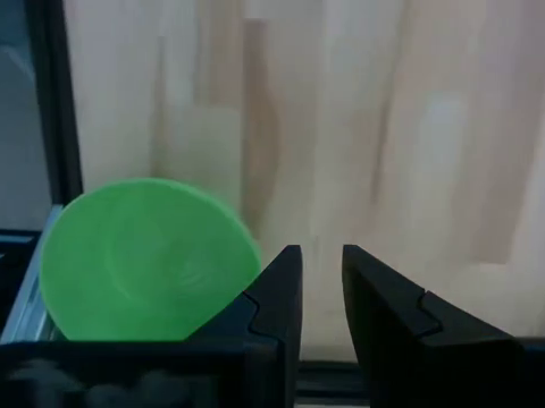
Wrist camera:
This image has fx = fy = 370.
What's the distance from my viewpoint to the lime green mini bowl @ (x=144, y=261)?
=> Its depth is about 236 millimetres.
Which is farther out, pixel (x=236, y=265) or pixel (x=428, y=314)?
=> Pixel (x=236, y=265) lies farther out.
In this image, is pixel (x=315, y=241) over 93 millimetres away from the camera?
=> yes
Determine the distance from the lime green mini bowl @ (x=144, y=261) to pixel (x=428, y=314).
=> About 203 millimetres, straight-line.
